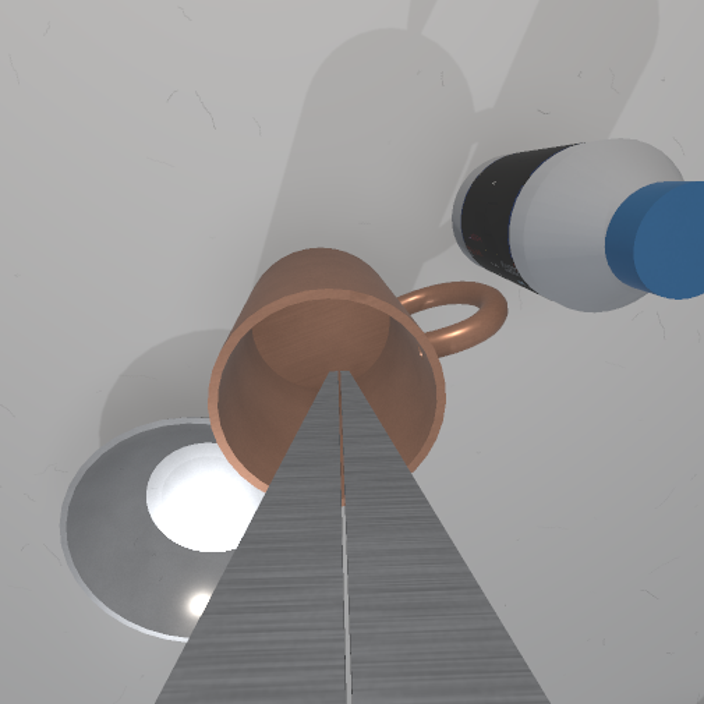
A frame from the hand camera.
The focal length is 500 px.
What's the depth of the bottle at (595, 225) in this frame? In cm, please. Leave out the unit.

14.3

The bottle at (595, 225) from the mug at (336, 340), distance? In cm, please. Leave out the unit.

13.8

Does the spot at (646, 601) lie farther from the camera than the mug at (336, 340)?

yes

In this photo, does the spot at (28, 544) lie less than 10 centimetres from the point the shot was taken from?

no

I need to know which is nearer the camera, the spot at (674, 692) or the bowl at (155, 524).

bowl at (155, 524)

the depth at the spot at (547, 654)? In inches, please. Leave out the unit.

13.4

